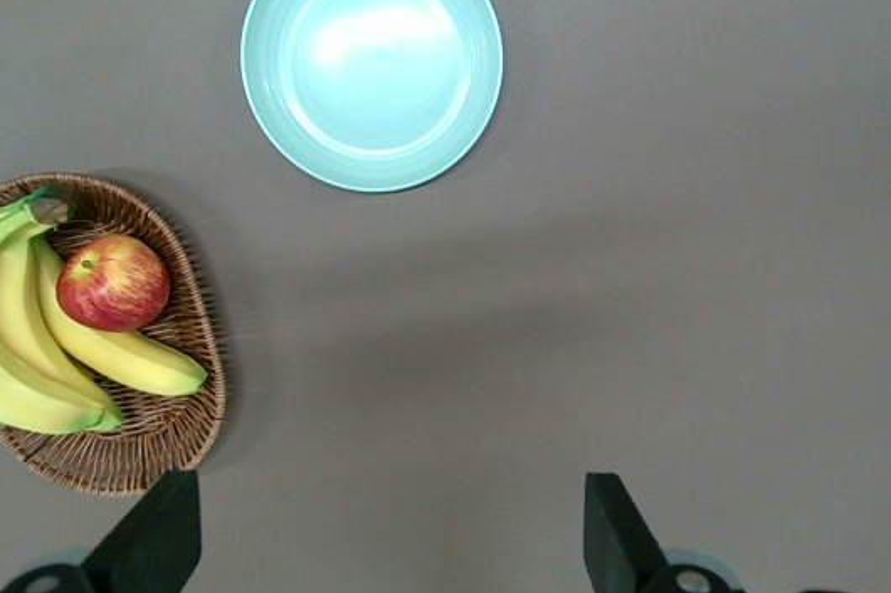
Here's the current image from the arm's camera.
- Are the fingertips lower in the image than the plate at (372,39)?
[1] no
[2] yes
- 2
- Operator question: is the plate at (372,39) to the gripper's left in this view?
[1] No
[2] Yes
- 2
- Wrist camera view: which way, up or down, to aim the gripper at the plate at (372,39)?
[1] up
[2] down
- 1
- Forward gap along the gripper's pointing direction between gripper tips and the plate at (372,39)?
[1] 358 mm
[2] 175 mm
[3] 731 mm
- 1
